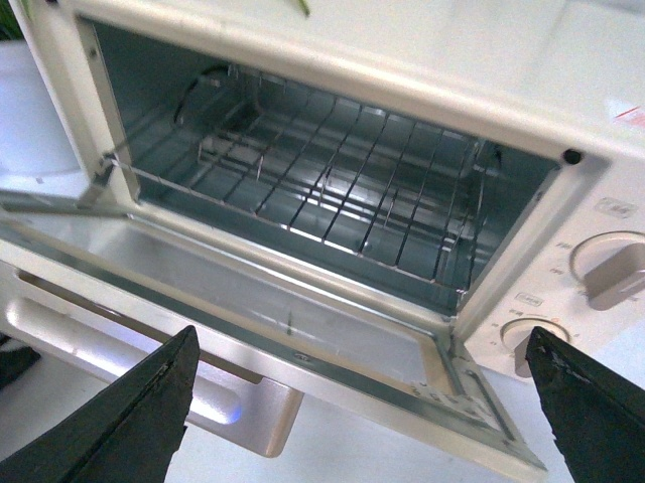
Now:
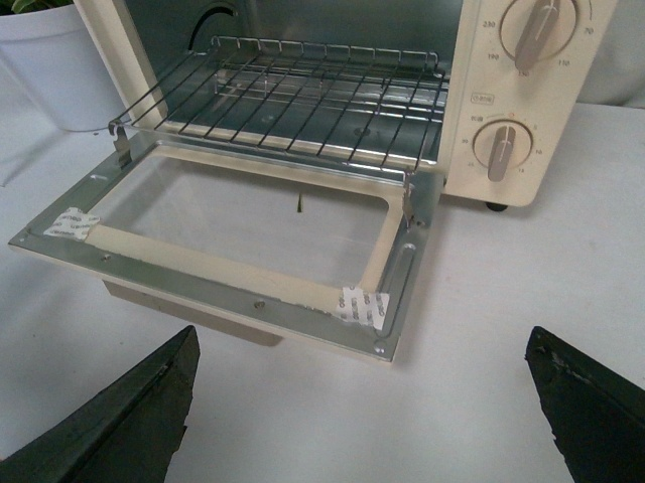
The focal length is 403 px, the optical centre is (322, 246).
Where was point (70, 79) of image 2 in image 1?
[16, 121]
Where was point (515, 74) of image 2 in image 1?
[573, 291]
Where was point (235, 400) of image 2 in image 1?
out of view
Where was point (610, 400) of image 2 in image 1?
on the gripper
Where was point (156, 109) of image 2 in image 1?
[128, 191]
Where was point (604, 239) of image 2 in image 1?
hidden
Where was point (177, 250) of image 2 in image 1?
hidden
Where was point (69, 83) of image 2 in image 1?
[14, 124]
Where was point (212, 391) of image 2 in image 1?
out of view
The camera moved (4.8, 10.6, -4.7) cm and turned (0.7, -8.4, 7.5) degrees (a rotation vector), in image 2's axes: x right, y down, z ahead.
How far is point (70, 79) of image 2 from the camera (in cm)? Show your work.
In image 1: (16, 121)
Lens distortion: small
Without the rotation = (16, 121) rotated by (-0.7, 8.4, -7.5) degrees = (89, 171)
Parallax in y = 171 - 79 = 92 px
Pixels from centre = 171 - 246 = -75 px
Depth = (focal length × move down - pixels from centre × move ahead) / parallax = (403 × 10.6 - (-75) × (-4.7)) / 92 = (4271.8 - 352.5) / 92 = 3919.3 / 92 = 42.6 cm
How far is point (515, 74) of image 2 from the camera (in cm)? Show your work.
In image 1: (573, 291)
Lens distortion: small
Without the rotation = (573, 291) rotated by (-0.7, 8.4, -7.5) degrees = (669, 260)
Parallax in y = 260 - 74 = 186 px
Pixels from centre = 260 - 246 = 14 px
Depth = (focal length × move down - pixels from centre × move ahead) / parallax = (403 × 10.6 - 14 × (-4.7)) / 186 = (4271.8 - (-65.8)) / 186 = 4337.6 / 186 = 23.3 cm
